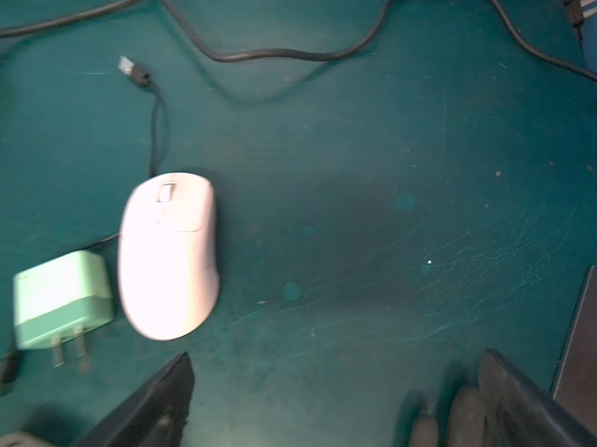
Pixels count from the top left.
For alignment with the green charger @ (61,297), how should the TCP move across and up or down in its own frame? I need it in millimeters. left 178, down 44
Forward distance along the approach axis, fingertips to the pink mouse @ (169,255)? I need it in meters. 0.10
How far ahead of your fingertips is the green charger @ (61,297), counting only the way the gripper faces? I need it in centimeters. 8
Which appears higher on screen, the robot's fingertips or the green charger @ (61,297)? the green charger @ (61,297)
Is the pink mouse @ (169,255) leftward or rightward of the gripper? left
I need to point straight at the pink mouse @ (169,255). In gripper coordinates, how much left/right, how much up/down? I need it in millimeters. left 114, down 27
